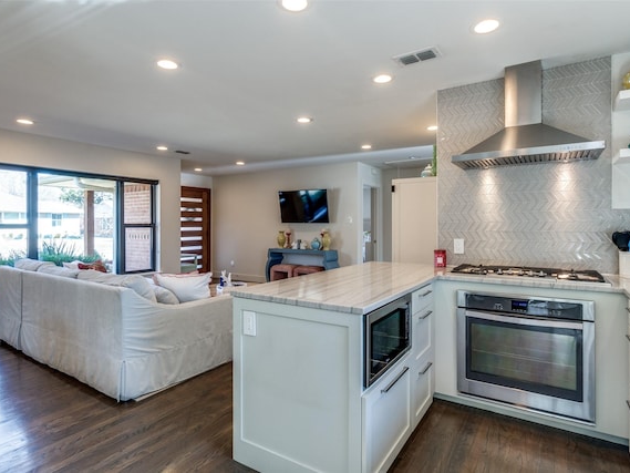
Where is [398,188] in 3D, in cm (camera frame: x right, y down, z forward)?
(85, -48, 357)

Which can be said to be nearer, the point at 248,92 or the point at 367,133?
the point at 248,92

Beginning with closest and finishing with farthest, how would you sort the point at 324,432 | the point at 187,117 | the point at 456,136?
the point at 324,432 < the point at 456,136 < the point at 187,117

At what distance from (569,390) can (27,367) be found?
14.6 ft

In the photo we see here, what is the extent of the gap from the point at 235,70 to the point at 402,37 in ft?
4.21

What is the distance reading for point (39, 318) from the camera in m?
3.53

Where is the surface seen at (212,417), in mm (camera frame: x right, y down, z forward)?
(-712, 1253, 2488)

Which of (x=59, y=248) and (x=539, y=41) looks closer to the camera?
(x=539, y=41)

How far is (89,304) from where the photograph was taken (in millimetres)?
2942

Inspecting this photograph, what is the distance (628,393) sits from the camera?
1991 mm

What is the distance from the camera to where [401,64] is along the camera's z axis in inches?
104

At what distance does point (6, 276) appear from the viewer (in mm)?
4128

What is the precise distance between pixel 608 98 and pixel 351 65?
1.85 meters

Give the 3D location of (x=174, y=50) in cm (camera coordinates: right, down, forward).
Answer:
(-95, -126, 244)

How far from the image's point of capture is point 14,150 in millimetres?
4675

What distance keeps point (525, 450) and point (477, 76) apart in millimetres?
2671

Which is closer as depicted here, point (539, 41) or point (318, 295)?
point (318, 295)

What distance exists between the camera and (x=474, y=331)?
7.98 ft

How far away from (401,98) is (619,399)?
280cm

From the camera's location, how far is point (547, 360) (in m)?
2.19

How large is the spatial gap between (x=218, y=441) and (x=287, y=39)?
2.56m

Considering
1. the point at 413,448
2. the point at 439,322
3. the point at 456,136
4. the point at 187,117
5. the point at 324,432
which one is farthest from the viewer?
the point at 187,117

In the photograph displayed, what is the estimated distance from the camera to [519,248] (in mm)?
2796
